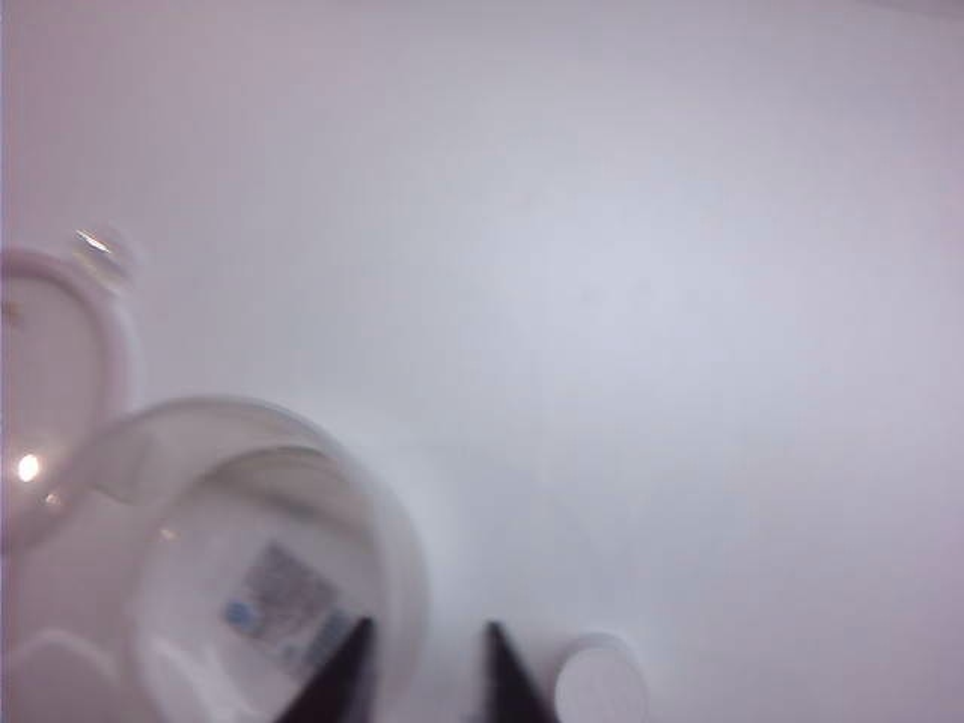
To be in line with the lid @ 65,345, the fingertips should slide 22.0 centimetres to the left.
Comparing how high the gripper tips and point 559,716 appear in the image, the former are higher.
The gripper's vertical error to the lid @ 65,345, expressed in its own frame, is 10.2 centimetres down.
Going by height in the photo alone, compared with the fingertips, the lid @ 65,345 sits higher.
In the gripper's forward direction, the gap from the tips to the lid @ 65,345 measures 24.6 centimetres.
